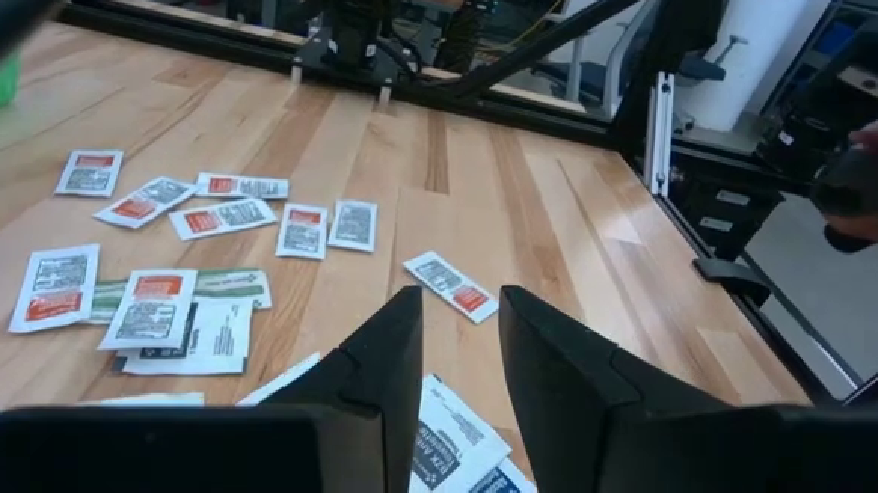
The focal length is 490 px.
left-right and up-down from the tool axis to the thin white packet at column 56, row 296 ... 19.0 centimetres left, then 5.9 centimetres down.
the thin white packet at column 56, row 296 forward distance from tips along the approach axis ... 11.5 centimetres.
